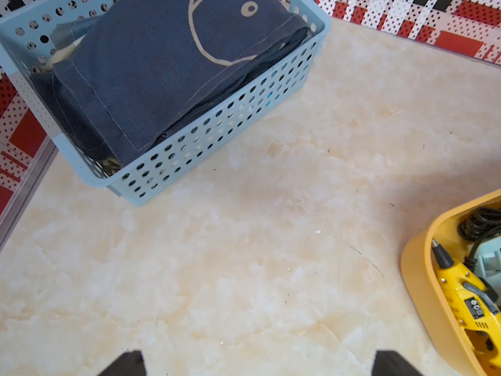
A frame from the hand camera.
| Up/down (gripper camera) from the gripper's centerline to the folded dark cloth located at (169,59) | Up |
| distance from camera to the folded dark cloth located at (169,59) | 27.2 centimetres |
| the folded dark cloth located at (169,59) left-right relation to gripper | Left |
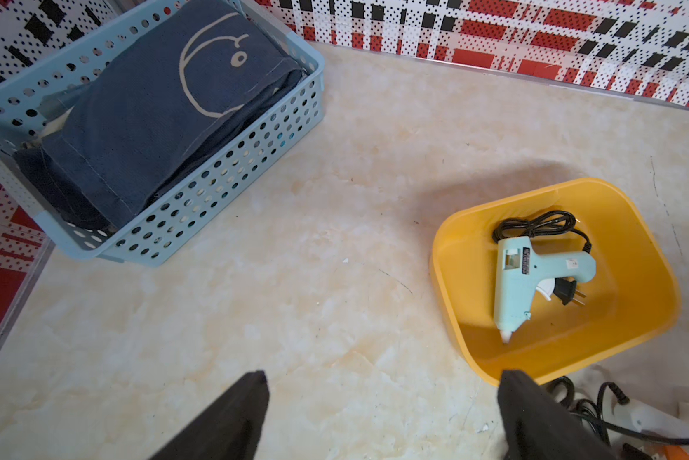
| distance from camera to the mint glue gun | 30.7 centimetres |
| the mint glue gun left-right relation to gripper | Right |
